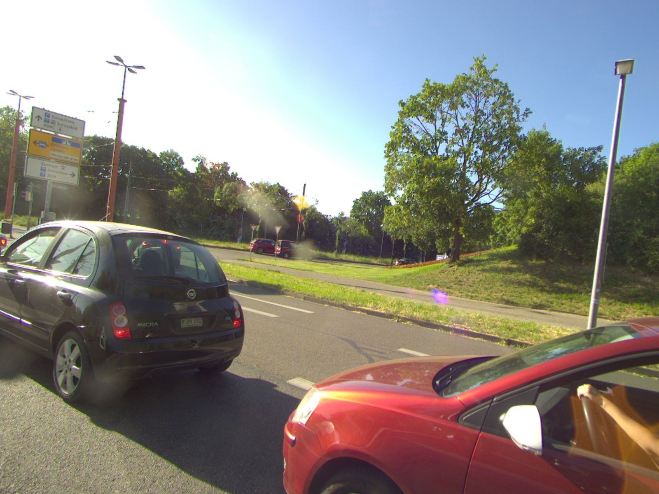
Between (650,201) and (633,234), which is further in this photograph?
(650,201)

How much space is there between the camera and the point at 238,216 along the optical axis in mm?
78178

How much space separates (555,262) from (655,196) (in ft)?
18.7

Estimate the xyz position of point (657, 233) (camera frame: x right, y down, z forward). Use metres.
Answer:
(14.27, -0.59, 16.91)

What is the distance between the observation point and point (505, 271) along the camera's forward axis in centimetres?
2004

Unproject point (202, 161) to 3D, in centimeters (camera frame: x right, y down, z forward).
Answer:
(-2288, -1484, 7590)

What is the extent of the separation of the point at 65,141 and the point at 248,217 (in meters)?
56.6

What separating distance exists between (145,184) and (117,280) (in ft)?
223

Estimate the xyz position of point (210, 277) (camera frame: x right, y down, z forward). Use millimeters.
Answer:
(-1249, 310, 4351)

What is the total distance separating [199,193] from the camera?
2956 inches

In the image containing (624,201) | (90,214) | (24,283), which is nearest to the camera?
(24,283)

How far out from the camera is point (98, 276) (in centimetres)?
362

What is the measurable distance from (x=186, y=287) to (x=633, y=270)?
19.6 metres

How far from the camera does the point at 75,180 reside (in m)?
21.8

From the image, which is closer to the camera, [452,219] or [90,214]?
[452,219]

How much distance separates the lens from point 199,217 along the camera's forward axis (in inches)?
2812

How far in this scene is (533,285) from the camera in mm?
17913

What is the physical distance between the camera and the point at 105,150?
64.4 m

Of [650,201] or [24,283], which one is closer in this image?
[24,283]

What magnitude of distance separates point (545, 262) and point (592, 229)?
101 inches

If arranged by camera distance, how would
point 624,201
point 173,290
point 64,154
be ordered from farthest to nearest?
point 64,154 → point 624,201 → point 173,290

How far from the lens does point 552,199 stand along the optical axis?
869 inches

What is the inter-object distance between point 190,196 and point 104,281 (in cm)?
7521
